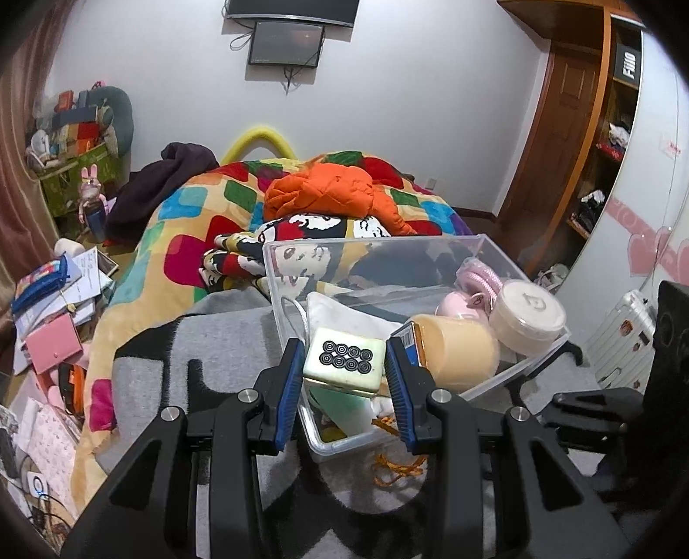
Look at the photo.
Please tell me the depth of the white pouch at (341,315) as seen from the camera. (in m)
0.213 meters
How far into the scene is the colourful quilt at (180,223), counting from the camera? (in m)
0.554 meters
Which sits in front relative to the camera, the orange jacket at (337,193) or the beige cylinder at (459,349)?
The beige cylinder
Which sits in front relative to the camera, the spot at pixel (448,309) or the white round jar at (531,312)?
The white round jar at (531,312)
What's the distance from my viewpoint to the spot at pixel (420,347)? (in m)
0.170 meters
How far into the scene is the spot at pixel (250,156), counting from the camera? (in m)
1.496 meters
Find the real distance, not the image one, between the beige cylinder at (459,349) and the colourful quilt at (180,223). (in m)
0.643 meters
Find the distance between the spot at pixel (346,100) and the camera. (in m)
1.405 meters
